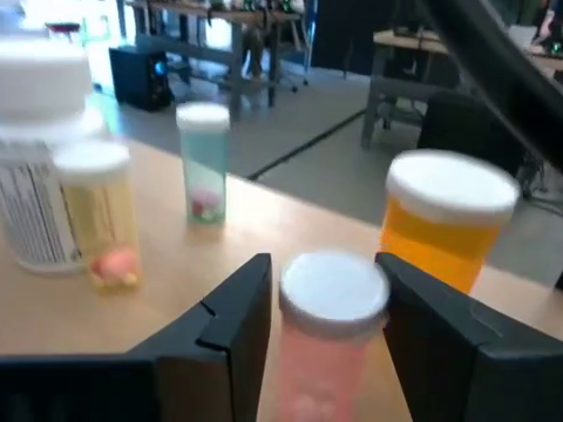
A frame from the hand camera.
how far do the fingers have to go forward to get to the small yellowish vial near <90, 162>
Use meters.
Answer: 0.034
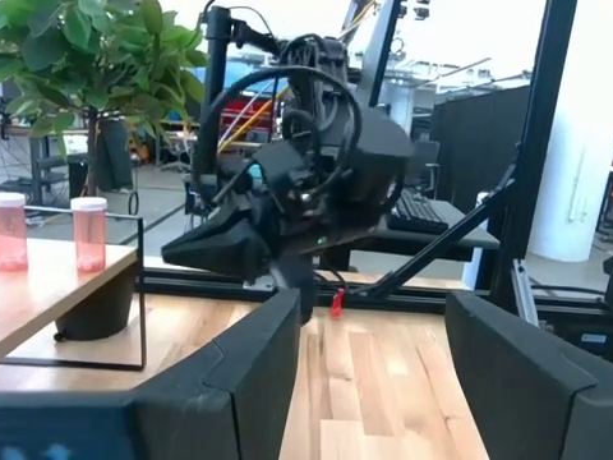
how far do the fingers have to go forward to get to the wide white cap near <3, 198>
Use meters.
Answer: 0.224
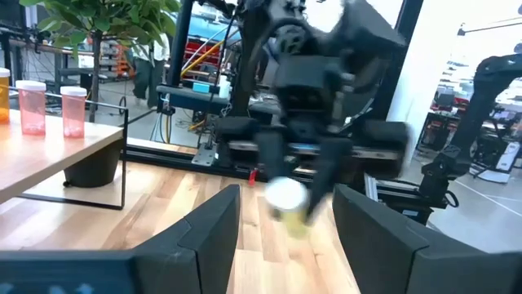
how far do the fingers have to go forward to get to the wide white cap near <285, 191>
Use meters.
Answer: 0.085
